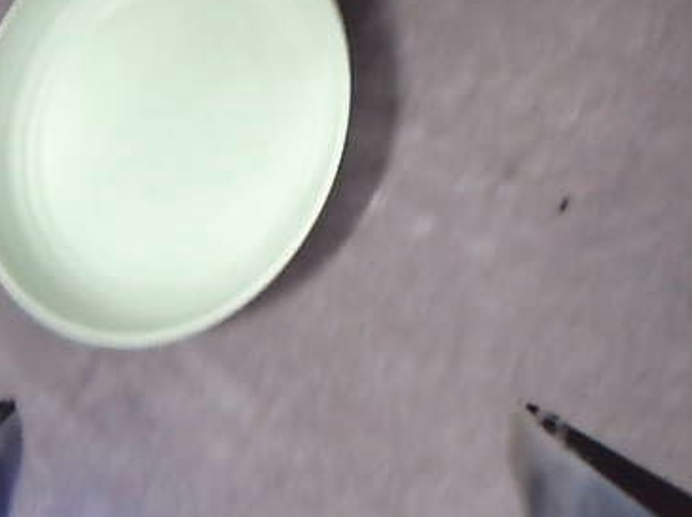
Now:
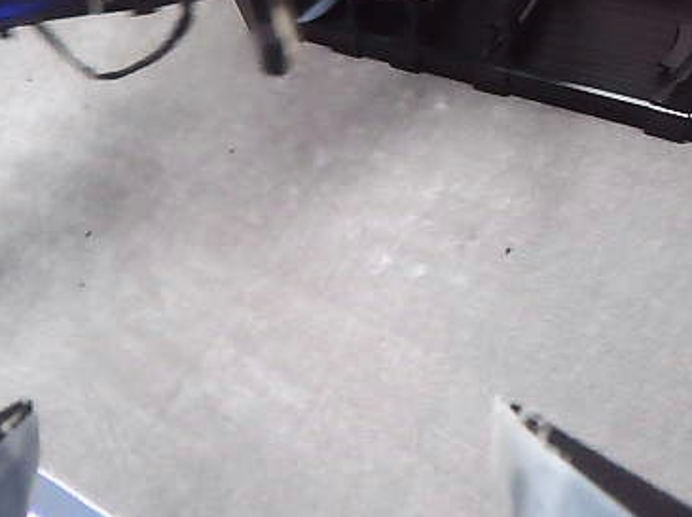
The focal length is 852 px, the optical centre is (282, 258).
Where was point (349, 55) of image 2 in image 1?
out of view
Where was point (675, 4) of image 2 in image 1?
out of view
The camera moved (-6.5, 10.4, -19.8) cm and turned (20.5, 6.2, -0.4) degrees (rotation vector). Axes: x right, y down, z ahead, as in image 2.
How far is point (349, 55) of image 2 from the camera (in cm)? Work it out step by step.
Same point in image 1: out of view, so can't triangulate
Estimated depth ≈ 63.0 cm
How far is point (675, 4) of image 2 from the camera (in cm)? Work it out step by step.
Same point in image 1: out of view, so can't triangulate
Estimated depth ≈ 55.6 cm
